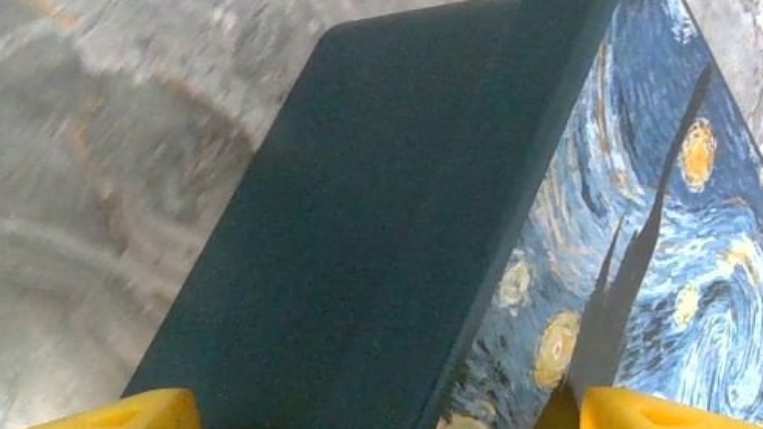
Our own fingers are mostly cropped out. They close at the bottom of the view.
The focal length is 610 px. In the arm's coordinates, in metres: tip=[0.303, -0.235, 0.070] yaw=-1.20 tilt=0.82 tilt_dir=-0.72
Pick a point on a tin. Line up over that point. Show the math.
Tin: pixel (400, 286)
Going straight down, the gripper lands at: (377, 418)
Offset right in the image ~ -0.003 m
Offset up in the image ~ 0.023 m
Image right, in the arm's axes = (cos(yaw), sin(yaw)) = (cos(-1.20), sin(-1.20)) = (0.362, -0.932)
Image up, in the arm's axes = (-sin(yaw), cos(yaw)) = (0.932, 0.362)
Move = offset right * image right + offset up * image up = -0.003 * (0.362, -0.932) + 0.023 * (0.932, 0.362) = (0.020, 0.011) m
Goal = tip + move = (0.303, -0.235) + (0.020, 0.011) = (0.323, -0.224) m
Distance to move = sqrt(0.020**2 + 0.011**2) = 0.023 m
Lined up to begin with (within 0.02 m)? 0.023 >= 0.02, so no
